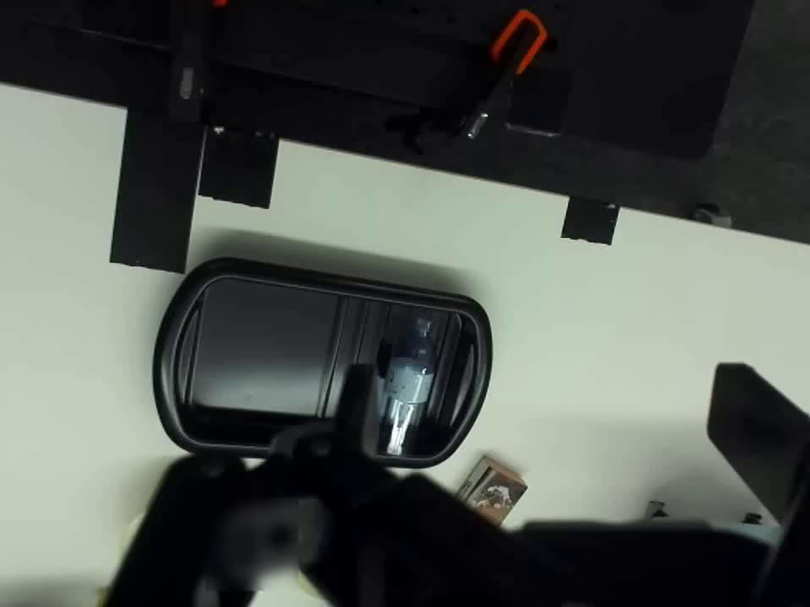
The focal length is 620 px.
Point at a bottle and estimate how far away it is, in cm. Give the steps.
Pixel: (409, 373)
Edge pixels: (396, 455), (419, 317)
Size in pixels = √((419 − 396)² + (455 − 317)²) = 140 px
Actual size ≈ 11.5 cm
Distance = focal length × actual size / size in pixels = 620 × 11.5 / 140 = 50.9 cm
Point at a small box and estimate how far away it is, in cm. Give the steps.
Pixel: (492, 490)
Edge pixels: (470, 474), (514, 504)
Size in pixels = √((514 − 470)² + (504 − 474)²) = 53 px
Actual size ≈ 4.5 cm
Distance = focal length × actual size / size in pixels = 620 × 4.5 / 53 = 52.6 cm
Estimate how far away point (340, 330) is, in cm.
48.0
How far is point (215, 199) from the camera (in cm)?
43.8
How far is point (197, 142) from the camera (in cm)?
42.4
